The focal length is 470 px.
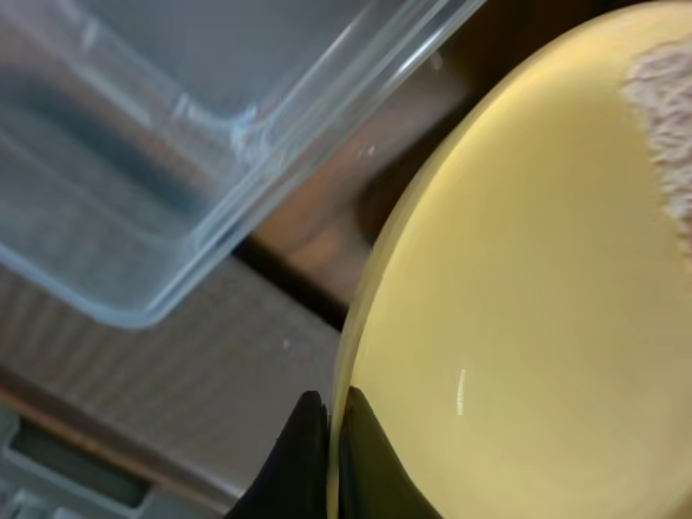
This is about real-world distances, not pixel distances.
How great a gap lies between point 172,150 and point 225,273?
0.079 metres

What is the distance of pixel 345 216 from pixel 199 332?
0.143 metres

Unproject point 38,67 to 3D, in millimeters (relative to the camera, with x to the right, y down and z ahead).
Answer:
(-142, -89, 207)

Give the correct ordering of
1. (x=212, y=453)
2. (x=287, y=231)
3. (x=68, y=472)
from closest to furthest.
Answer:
(x=287, y=231) → (x=212, y=453) → (x=68, y=472)

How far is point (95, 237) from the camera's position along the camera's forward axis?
0.886ft

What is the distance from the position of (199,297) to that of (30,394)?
254mm

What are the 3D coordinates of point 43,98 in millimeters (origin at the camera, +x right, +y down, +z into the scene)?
(-146, -78, 217)

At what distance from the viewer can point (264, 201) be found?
235 millimetres

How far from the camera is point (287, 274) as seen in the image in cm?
26.6

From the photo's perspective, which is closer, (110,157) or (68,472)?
(110,157)

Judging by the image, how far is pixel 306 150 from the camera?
213 mm

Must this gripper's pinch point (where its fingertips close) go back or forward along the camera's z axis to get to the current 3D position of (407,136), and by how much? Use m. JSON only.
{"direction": "forward", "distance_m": 0.107}

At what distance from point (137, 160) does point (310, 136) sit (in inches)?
3.65

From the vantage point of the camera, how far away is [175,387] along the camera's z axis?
0.360m

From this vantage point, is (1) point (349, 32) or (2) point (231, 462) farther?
(2) point (231, 462)

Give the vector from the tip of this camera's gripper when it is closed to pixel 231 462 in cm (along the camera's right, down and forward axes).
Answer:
(-10.1, 15.2, 33.1)

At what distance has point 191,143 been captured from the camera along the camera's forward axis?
21.9 cm

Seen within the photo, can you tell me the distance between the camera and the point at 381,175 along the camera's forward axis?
0.707ft

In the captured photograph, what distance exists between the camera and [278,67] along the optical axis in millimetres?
188

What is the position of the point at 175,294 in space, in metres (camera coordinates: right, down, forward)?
(-0.108, 0.022, 0.291)

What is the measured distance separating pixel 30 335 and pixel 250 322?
0.193 meters

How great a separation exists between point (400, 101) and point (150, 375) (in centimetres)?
28.5

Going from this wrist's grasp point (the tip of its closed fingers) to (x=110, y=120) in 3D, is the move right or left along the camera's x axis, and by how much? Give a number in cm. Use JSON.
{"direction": "left", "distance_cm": 10.9}

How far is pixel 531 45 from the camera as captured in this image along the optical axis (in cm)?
17.2

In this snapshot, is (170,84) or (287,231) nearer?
(170,84)

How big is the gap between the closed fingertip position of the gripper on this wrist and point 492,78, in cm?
14.8

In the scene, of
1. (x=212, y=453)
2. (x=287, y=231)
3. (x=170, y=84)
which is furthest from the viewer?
(x=212, y=453)
